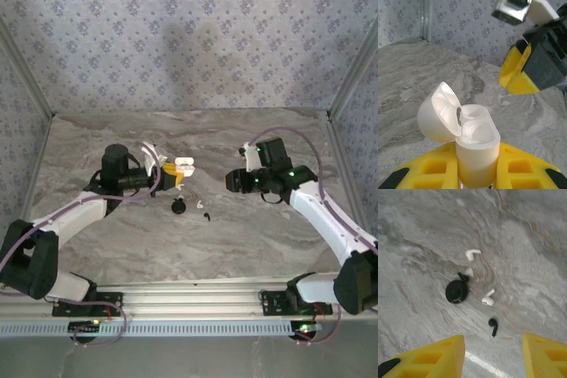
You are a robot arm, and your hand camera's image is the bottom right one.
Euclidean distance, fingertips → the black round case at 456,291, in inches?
8.7
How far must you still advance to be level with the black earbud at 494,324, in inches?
5.8
